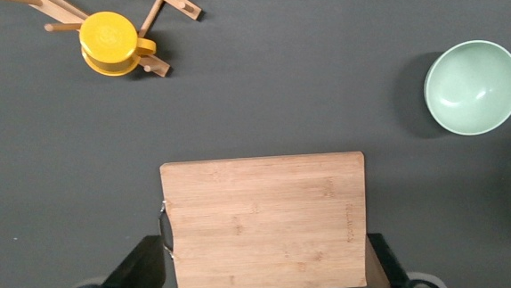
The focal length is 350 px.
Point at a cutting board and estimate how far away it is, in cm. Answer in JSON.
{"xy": [273, 224], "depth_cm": 57.4}
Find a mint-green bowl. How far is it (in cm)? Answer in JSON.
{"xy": [474, 82], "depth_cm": 52.4}
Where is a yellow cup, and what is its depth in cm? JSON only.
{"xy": [111, 45], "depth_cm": 43.7}
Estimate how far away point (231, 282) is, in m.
0.597
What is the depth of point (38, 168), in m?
0.579
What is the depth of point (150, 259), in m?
0.137
